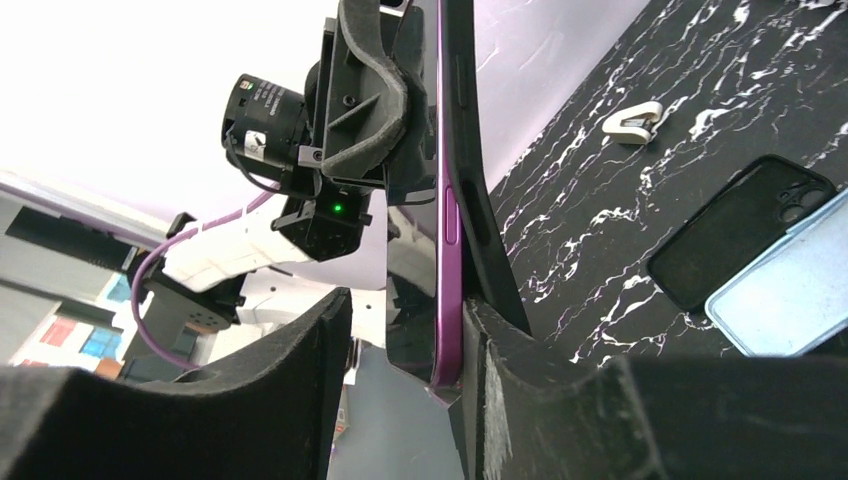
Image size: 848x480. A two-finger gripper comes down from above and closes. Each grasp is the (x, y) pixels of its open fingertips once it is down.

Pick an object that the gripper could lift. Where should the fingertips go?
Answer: [[624, 155], [657, 96]]

